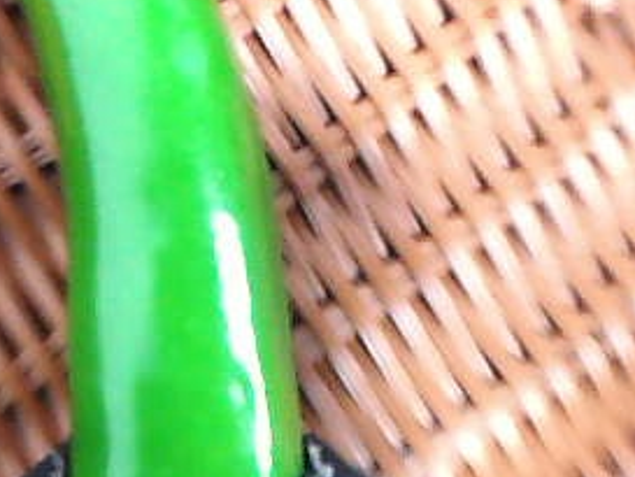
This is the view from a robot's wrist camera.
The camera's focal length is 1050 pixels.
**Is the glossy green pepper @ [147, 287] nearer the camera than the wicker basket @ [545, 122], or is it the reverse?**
the glossy green pepper

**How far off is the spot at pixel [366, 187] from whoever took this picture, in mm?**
around 158mm

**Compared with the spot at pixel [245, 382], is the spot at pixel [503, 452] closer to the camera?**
no

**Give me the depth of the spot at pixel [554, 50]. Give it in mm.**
around 160mm

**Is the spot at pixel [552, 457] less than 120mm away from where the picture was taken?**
no

